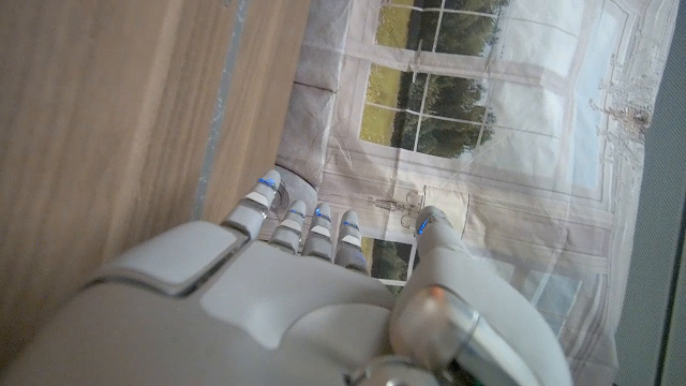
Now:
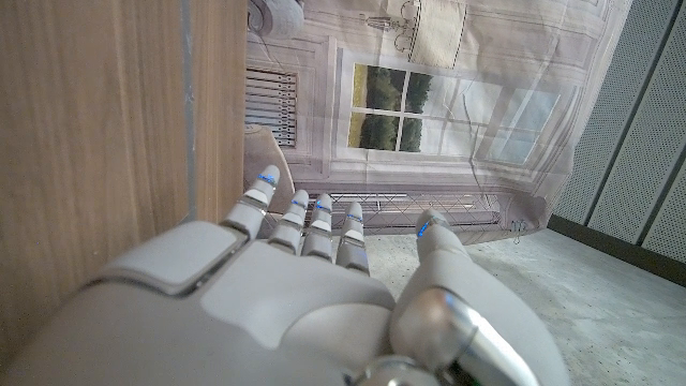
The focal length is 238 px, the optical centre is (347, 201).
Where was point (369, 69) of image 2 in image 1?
[375, 241]
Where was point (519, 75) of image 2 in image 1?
[531, 258]
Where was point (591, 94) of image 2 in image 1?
[618, 281]
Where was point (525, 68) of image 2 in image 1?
[537, 252]
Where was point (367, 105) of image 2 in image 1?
[371, 274]
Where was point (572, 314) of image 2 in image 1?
out of view
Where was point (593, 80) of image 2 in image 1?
[617, 267]
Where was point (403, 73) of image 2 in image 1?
[409, 246]
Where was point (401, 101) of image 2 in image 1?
[407, 271]
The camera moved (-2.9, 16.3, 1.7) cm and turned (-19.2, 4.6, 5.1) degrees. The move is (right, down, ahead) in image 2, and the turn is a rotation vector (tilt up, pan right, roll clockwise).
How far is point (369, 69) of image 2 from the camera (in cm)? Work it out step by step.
Same point in image 1: (375, 241)
Lens distortion: small, but non-square pixels can throw off triangulation
Depth: about 51.5 cm
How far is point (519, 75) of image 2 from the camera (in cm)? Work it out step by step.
Same point in image 1: (531, 258)
Lens distortion: small, but non-square pixels can throw off triangulation
Depth: about 54.8 cm
